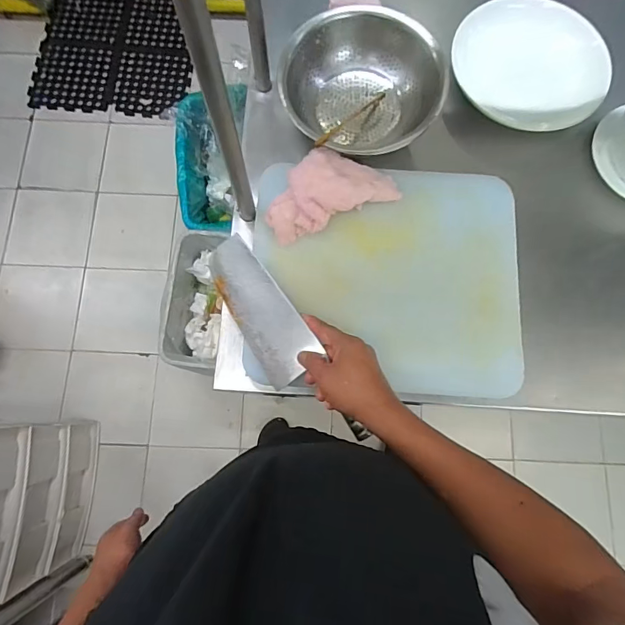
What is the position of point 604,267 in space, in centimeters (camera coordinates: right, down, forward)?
(45.6, -7.1, 66.5)

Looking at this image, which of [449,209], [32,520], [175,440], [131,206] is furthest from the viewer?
[131,206]

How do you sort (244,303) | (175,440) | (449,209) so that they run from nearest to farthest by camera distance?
(244,303), (449,209), (175,440)

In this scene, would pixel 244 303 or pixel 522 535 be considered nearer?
pixel 522 535

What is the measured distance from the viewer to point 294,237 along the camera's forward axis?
24.90 inches

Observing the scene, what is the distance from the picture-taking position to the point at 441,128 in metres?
0.72

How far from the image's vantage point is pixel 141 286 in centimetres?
149.7

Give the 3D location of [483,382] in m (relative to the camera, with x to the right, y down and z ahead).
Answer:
(0.242, 0.100, 0.603)

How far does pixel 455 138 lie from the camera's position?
728 millimetres

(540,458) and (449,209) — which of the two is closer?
(449,209)

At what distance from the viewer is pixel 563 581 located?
0.33 m

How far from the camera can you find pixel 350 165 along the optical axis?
2.098 feet

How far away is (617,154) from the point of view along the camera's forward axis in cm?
67.9

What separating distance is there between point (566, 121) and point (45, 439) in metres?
1.36

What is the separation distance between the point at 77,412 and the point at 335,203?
1.27 metres

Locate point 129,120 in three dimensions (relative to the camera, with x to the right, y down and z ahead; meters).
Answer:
(-0.710, -0.745, 1.654)

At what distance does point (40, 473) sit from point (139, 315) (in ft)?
1.88

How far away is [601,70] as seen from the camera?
67.9cm

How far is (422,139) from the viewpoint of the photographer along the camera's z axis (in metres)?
0.72

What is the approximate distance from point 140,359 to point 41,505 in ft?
1.69

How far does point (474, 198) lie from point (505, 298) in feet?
0.52

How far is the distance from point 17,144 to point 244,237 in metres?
1.44

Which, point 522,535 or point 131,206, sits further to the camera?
point 131,206
